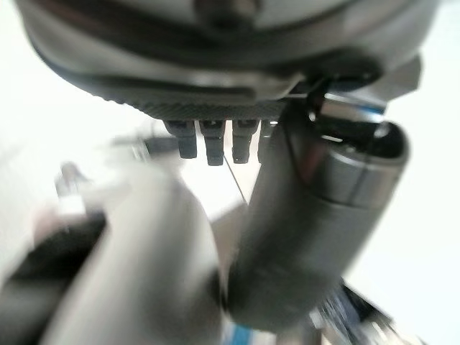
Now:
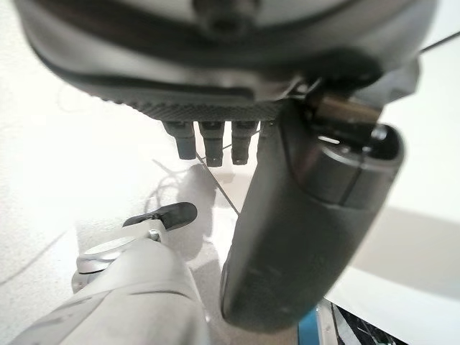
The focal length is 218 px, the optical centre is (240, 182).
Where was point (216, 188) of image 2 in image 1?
hidden
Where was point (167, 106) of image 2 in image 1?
on the gripper
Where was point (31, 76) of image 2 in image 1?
out of view
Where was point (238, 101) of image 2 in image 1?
on the gripper
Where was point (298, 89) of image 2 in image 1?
on the gripper
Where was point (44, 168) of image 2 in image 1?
[26, 66]
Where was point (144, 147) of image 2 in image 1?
hidden
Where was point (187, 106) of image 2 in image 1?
on the gripper
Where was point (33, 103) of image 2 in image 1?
out of view
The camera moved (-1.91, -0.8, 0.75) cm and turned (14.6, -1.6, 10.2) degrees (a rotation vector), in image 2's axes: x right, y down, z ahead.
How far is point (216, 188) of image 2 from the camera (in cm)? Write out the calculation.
Same point in image 1: hidden, so can't triangulate
Estimated depth ≈ 72.9 cm
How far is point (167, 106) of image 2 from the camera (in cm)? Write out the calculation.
Same point in image 1: it moves with the camera, so can't triangulate
Estimated depth ≈ 6.8 cm
